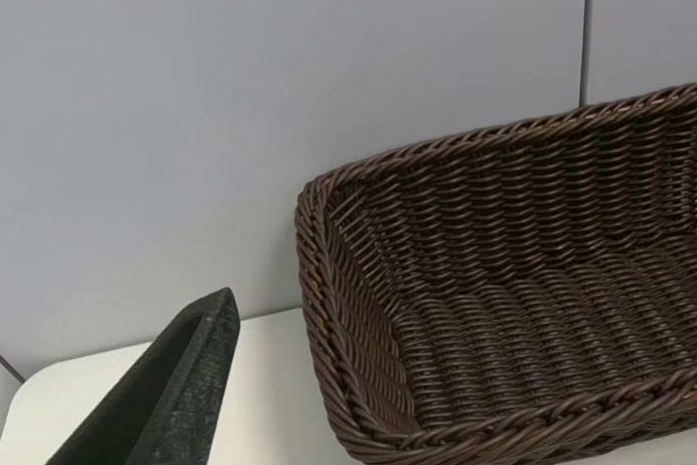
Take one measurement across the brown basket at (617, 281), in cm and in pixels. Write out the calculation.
Physical size ≈ 18.9 cm
Edge pixels: (607, 102), (683, 429)
Apparent size = √((683 - 607)² + (429 - 102)²) = 336 px
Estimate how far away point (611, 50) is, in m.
0.357
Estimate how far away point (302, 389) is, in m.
0.404
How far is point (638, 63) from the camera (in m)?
0.366
